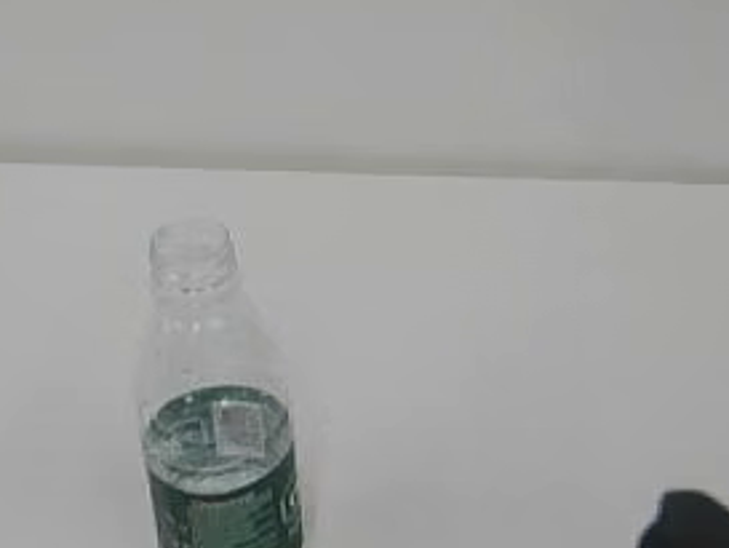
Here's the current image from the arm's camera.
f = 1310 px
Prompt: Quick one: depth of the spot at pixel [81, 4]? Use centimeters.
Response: 74.4

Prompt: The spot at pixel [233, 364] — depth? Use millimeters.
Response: 476

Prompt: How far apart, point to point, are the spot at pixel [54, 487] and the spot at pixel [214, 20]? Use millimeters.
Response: 292

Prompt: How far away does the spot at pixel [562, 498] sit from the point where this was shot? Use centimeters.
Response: 58.1

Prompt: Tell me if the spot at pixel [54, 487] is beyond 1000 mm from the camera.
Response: no

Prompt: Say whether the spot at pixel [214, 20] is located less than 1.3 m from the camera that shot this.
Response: yes

